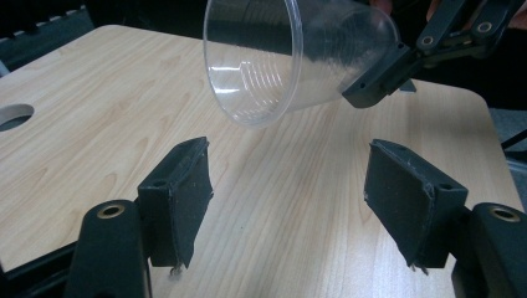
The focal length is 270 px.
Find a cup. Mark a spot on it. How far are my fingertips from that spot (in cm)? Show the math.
Where the fingertips would meet: at (286, 167), depth ≈ 11.4 cm
Cup: at (270, 65), depth ≈ 15.0 cm
Ahead = object depth - fingertip depth = 15.0 - 11.4 = 3.6 cm
Right of the fingertips ≈ -0.6 cm
Down from the fingertips ≈ -5.4 cm
Total distance = √(ahead² + right² + down²) = √(3.6² + (-0.6)² + (-5.4)²) = 6.5 cm
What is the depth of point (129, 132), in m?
0.286
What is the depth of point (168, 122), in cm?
29.7
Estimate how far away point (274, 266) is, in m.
0.192
